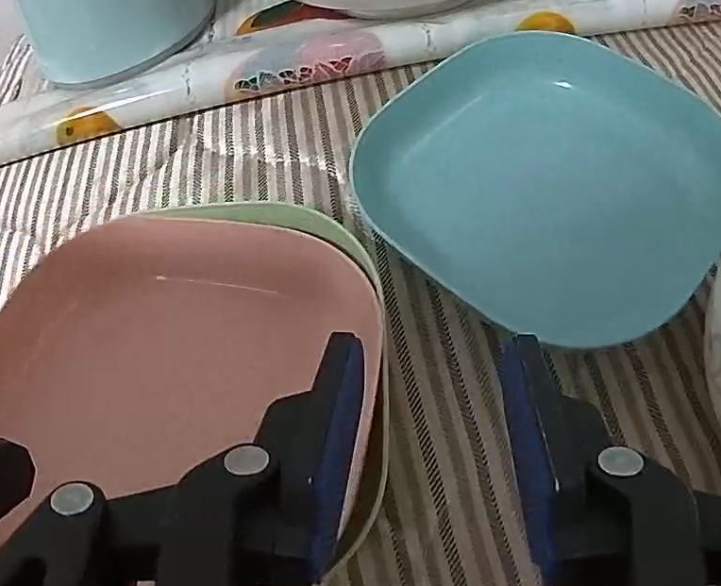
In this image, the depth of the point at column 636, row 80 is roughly 0.222 m.
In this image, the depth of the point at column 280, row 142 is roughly 0.265 m.
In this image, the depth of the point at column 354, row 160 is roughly 0.215 m.
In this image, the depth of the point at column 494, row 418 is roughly 0.188 m.
